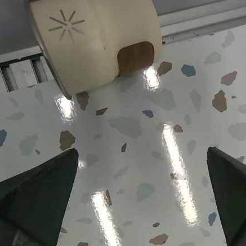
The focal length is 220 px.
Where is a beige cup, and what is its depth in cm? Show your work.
Position in the image: (92, 35)
Opposite edges: (43, 53), (155, 9)
Size in the image = √((155 - 43)² + (53 - 9)²) = 120 px
Actual size ≈ 8.3 cm
Distance = focal length × actual size / size in the image = 220 × 8.3 / 120 = 15.2 cm
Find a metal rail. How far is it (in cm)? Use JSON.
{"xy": [236, 4], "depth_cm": 24.3}
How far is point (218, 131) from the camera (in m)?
0.24
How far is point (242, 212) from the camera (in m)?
0.09
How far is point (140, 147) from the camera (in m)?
0.23
